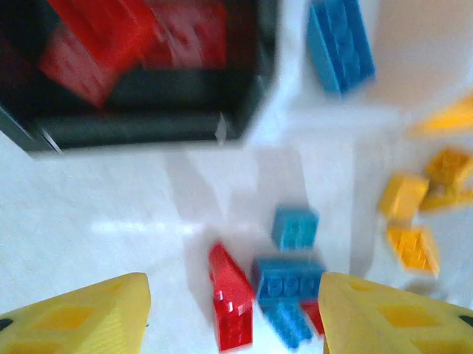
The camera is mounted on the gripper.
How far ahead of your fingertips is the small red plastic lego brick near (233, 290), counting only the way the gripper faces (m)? 0.095 metres.
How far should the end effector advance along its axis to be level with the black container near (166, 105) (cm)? 12.4 centimetres or so.
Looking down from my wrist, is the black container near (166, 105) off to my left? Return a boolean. True
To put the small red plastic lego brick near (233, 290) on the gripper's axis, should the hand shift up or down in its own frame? You'd move down.
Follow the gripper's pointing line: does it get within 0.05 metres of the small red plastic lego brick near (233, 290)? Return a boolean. False
